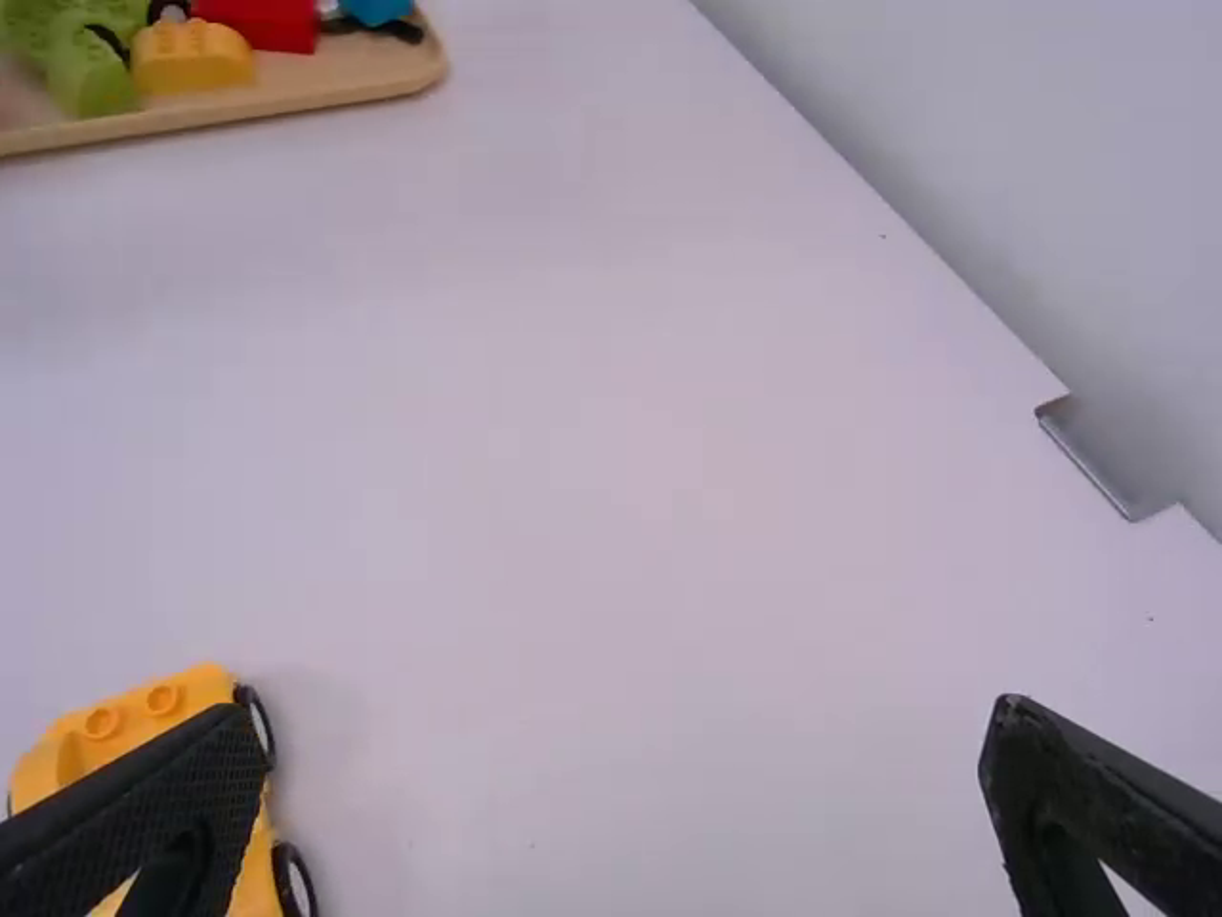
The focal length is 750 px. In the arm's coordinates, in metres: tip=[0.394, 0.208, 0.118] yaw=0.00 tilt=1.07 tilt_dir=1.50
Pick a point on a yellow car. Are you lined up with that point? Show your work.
Yellow car: at (100, 734)
Spot straight below the gripper: (560, 885)
Gap right in the picture ≈ -0.132 m
Gap up in the picture ≈ 0.033 m
Picture right, in the arm's axes = (cos(yaw), sin(yaw)) = (cos(0.00), sin(0.00)) = (1.000, 0.000)
Picture up, in the arm's axes = (-sin(yaw), cos(yaw)) = (0.000, 1.000)
Move = gap right × picture right + gap up × picture up = -0.132 × (1.000, 0.000) + 0.033 × (0.000, 1.000) = (-0.132, 0.033) m
New position = tip + move = (0.394, 0.208) + (-0.132, 0.033) = (0.262, 0.241) m
Distance to move = √((-0.132)² + 0.033²) = 0.136 m
Lined up (within 0.02 m)? 0.136 ≥ 0.02, so no
